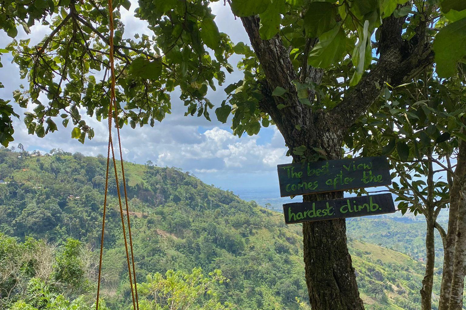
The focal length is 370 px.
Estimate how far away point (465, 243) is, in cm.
251.1
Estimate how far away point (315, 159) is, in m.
2.36
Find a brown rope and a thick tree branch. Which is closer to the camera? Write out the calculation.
Brown rope: pixel (127, 211), depth ~ 189.5 cm
Thick tree branch: pixel (278, 78), depth ~ 240.5 cm
Comparison: 189.5 < 240.5
Closer to the camera: brown rope
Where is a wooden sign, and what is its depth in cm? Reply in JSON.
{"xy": [338, 208], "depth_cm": 229.2}
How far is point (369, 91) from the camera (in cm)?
250.3
